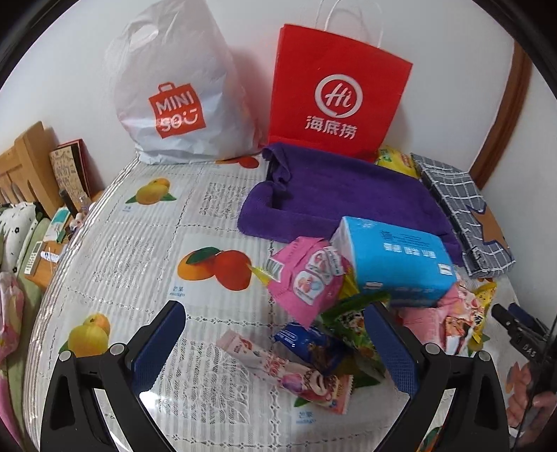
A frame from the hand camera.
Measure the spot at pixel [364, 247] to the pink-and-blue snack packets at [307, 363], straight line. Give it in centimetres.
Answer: It's about 12 centimetres.
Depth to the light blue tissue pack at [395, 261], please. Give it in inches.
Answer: That's 8 inches.
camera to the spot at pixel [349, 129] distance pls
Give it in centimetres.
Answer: Roughly 37 centimetres from the viewpoint.
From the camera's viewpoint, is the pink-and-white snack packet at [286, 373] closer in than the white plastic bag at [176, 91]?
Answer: Yep.
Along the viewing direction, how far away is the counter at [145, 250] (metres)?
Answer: The counter at [145, 250] sits about 0.23 metres away.
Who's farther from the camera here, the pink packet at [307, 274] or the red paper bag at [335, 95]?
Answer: The more distant is the red paper bag.
